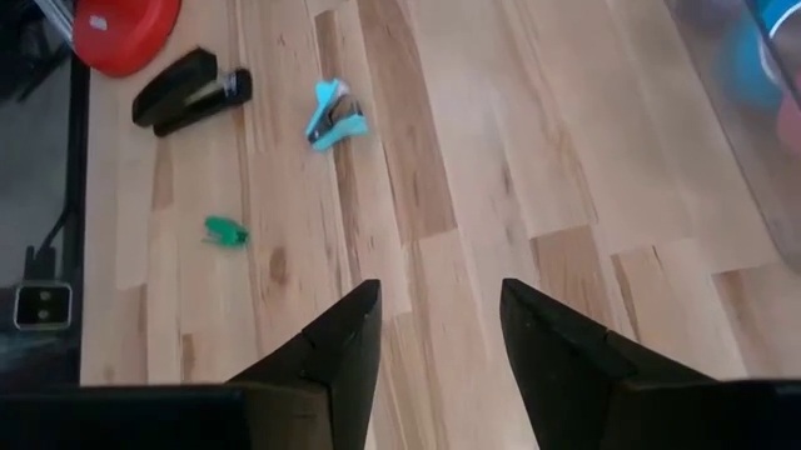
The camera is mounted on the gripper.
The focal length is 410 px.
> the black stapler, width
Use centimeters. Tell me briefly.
5.8 cm
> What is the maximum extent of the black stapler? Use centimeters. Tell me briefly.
Probably 11.0 cm.
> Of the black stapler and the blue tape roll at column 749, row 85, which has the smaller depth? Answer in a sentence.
The blue tape roll is closer.
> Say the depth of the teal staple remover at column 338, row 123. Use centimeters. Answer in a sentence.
That's 31.7 cm.
